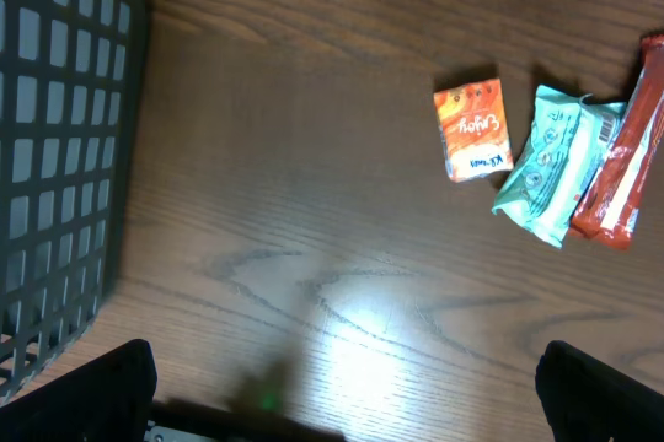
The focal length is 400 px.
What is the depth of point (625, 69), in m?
0.330
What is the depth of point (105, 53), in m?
0.296
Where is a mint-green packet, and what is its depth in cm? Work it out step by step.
Position in the image: (576, 128)
Endpoints: (532, 231), (582, 97)
Apparent span = √((582 − 532)² + (231 − 97)²) = 143 px
True span ≈ 11.1 cm
Depth = focal length × true span / apparent span = 400 × 11.1 / 143 = 31.0 cm
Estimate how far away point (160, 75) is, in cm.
36.6
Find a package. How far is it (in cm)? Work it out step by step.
Position in the image: (469, 104)
Endpoints: (466, 85), (482, 176)
Apparent span = √((482 − 466)² + (176 − 85)²) = 92 px
True span ≈ 7.3 cm
Depth = focal length × true span / apparent span = 400 × 7.3 / 92 = 31.7 cm
